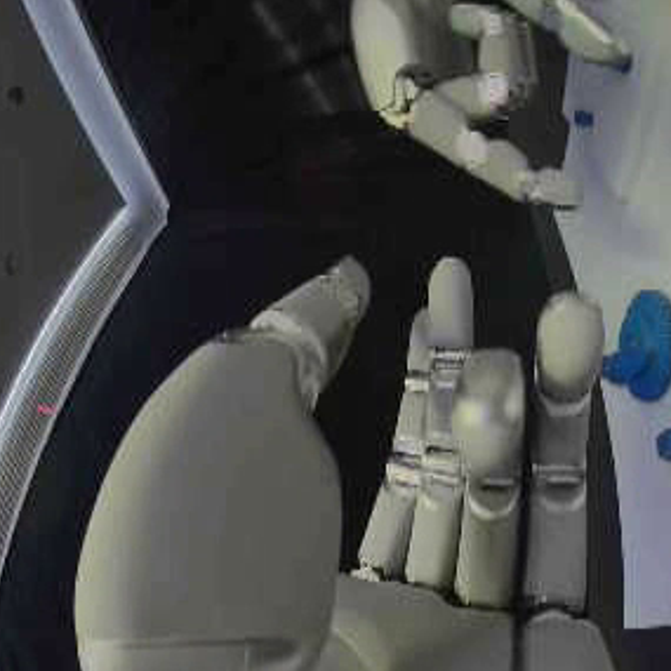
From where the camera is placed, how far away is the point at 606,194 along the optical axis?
21.9 cm

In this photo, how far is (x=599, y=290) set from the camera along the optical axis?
0.797ft

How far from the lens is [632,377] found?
6.15 inches

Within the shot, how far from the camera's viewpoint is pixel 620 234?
7.93 inches

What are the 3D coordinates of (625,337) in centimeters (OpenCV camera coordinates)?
(19.9, -0.6, 16.7)

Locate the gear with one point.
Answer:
(641,344)

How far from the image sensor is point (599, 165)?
0.733 ft

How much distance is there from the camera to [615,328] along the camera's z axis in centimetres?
21.0

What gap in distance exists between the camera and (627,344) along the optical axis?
164 millimetres

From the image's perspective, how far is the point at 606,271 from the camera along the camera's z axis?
0.751 ft
